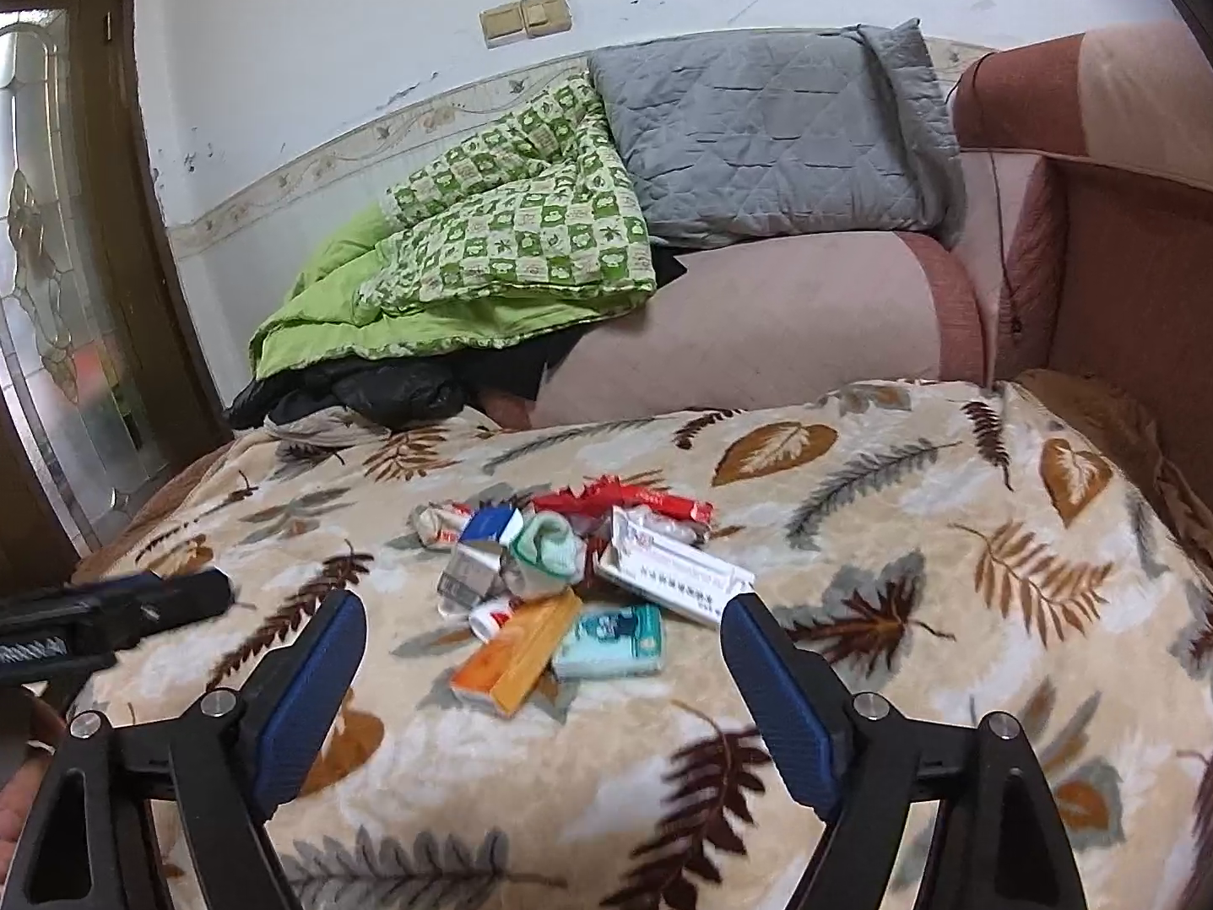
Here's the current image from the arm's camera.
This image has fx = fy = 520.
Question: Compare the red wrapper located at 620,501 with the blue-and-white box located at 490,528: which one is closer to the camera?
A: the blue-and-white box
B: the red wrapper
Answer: A: the blue-and-white box

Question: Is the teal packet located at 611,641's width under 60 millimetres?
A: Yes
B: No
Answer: B: No

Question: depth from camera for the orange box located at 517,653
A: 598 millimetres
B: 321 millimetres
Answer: B: 321 millimetres

